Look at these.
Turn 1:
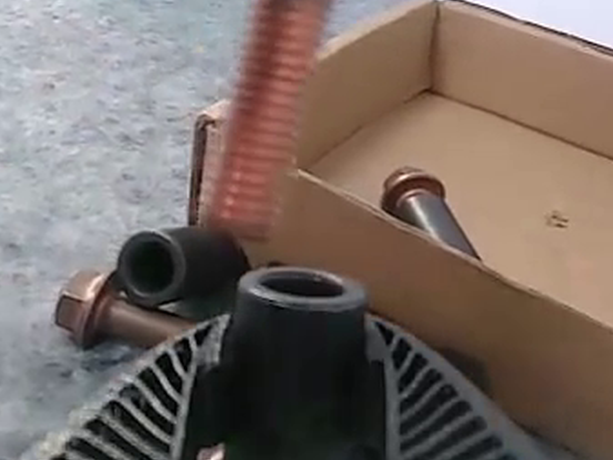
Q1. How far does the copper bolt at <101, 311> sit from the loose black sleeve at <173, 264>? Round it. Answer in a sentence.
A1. The loose black sleeve at <173, 264> and the copper bolt at <101, 311> are 2 cm apart.

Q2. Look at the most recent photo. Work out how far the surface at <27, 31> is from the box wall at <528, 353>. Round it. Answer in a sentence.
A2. The 3D distance between the surface at <27, 31> and the box wall at <528, 353> comes to 24 cm.

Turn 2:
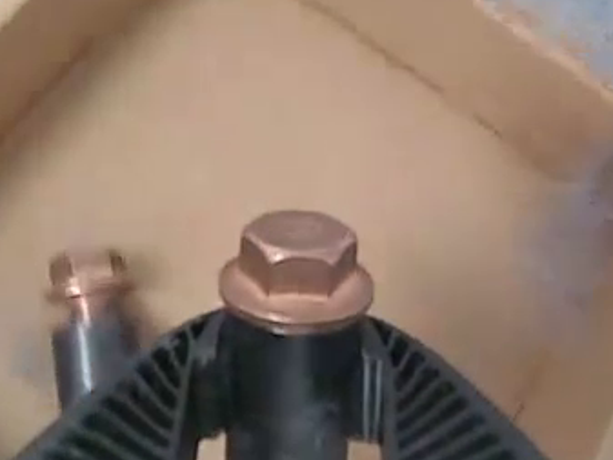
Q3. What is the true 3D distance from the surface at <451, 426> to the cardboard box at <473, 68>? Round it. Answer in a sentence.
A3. The vector from the surface at <451, 426> to the cardboard box at <473, 68> has a length of 13 cm.

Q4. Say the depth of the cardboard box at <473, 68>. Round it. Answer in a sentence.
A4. Measured from the camera, the cardboard box at <473, 68> is 21 cm away.

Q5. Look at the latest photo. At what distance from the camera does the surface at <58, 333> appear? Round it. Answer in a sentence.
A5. The distance from the camera to the surface at <58, 333> is 18 cm.

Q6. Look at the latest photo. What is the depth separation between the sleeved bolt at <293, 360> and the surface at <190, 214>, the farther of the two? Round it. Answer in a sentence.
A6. The additional distance from the camera to the surface at <190, 214>, beyond the sleeved bolt at <293, 360>, is 9 cm.

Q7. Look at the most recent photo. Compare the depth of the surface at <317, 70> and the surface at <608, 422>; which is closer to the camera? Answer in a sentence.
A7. From the camera's viewpoint, the closer of the surface at <317, 70> and the surface at <608, 422> is the surface at <608, 422>.

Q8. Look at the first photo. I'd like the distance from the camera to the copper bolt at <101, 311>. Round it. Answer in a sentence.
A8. The distance between the lens and the copper bolt at <101, 311> is 19 cm.

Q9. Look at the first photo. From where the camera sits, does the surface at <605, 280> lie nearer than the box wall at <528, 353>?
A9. No

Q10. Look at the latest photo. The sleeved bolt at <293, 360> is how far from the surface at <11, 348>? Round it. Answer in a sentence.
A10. In the real scene, the surface at <11, 348> and the sleeved bolt at <293, 360> are separated by 10 cm, point to point.

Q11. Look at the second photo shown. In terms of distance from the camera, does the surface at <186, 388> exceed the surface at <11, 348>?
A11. No

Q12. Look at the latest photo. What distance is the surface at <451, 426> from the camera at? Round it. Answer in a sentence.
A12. The camera sees the surface at <451, 426> at a depth of 10 cm.

